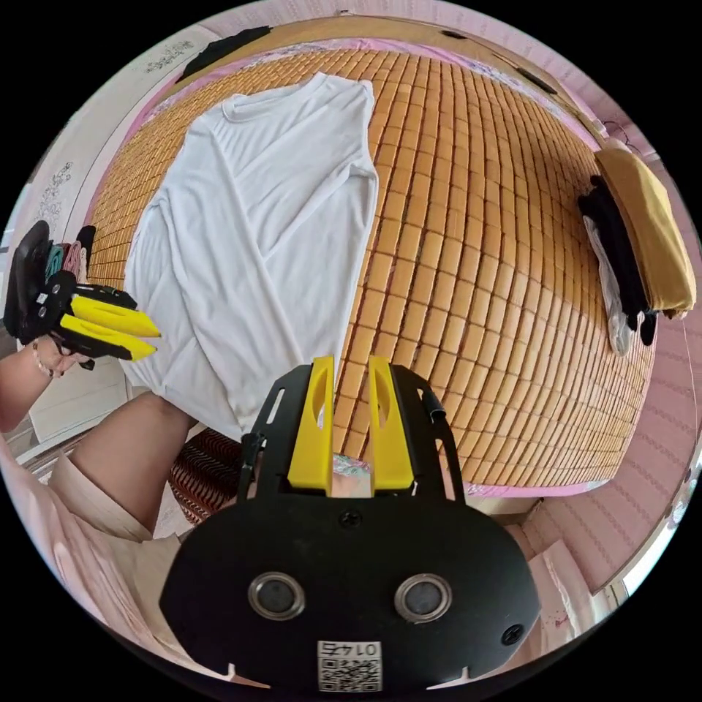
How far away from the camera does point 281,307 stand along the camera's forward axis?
0.22 m

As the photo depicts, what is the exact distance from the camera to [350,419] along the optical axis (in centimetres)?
23.6

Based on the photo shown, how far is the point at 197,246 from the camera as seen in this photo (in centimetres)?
21.3

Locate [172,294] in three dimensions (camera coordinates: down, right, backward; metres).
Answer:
(-0.094, -0.265, -0.224)

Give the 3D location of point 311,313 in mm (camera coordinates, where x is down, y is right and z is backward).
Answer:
(-49, -44, -217)

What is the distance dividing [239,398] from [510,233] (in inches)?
15.98

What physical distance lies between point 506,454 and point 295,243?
1.280ft

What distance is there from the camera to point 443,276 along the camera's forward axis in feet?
0.65

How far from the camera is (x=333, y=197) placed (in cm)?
19.3

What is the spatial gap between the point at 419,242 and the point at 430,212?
1.64 inches

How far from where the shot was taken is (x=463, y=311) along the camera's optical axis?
0.664ft

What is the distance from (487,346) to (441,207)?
16.7 centimetres

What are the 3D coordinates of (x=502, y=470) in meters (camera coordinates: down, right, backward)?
(0.166, 0.221, -0.229)

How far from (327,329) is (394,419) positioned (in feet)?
0.51

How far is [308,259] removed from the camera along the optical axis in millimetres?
208

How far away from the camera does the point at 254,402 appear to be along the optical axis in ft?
0.81

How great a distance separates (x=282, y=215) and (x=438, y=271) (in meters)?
0.19

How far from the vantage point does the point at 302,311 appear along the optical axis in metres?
0.22
